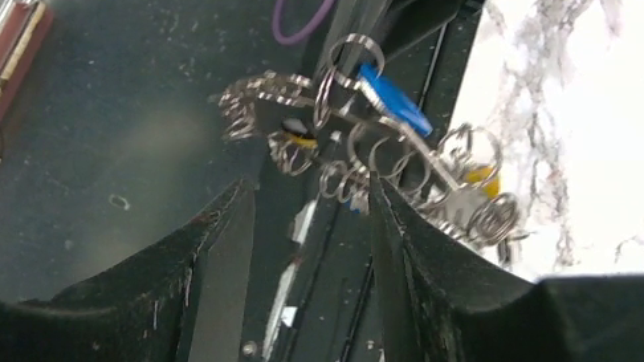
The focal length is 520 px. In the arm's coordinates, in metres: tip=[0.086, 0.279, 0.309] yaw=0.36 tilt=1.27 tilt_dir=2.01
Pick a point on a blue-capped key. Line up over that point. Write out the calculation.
Blue-capped key: pixel (388, 98)
Going straight down, the gripper lands at: (417, 280)
Error right in the picture ≈ 0.021 m, ignoring height (the point only appears left of the landing spot because of the viewpoint)
Error up in the picture ≈ 0.035 m
Picture right, in the arm's axes = (cos(yaw), sin(yaw)) = (cos(0.36), sin(0.36)) = (0.936, 0.352)
Picture up, in the arm's axes = (-sin(yaw), cos(yaw)) = (-0.352, 0.936)
Move = error right × picture right + error up × picture up = 0.021 × (0.936, 0.352) + 0.035 × (-0.352, 0.936) = (0.007, 0.040) m
New position = tip + move = (0.086, 0.279) + (0.007, 0.040) = (0.093, 0.319) m
Distance to move = √(0.007² + 0.040²) = 0.041 m
Already lined up (within 0.02 m)? 0.041 ≥ 0.02, so no
